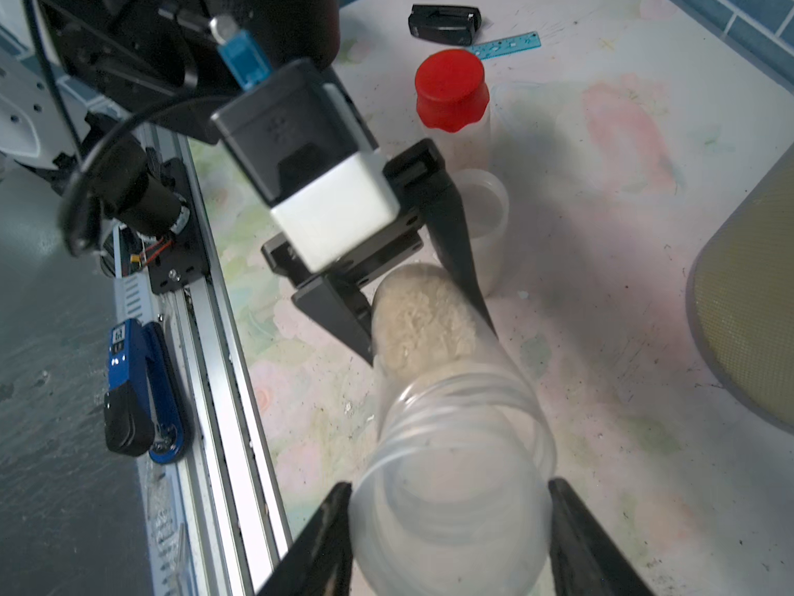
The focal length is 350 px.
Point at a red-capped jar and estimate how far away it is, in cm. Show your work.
Pixel: (452, 89)
Endpoints: (417, 112), (489, 108)
Apparent span = sqrt((489 - 417)**2 + (112 - 108)**2) = 72 px
Physical span ~ 7.0 cm
Distance = focal length * physical span / apparent span = 350 * 7.0 / 72 = 34.0 cm
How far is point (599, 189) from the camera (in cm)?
41.6
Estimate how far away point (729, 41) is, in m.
0.49
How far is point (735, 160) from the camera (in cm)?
40.9
